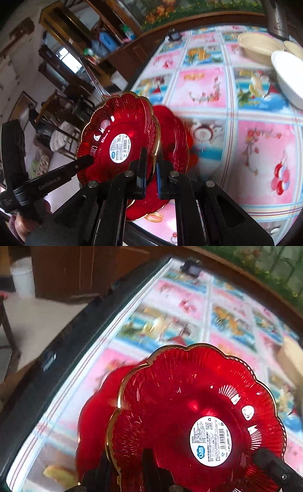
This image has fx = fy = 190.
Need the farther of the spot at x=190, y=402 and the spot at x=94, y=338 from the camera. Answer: The spot at x=94, y=338 is farther.
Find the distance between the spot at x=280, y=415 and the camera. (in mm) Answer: Estimated at 278mm.
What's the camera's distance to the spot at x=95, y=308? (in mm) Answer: 303mm or so.
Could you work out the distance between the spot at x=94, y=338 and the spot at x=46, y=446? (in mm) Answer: Approximately 161mm.
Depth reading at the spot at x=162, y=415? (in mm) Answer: Somewhere near 145mm.
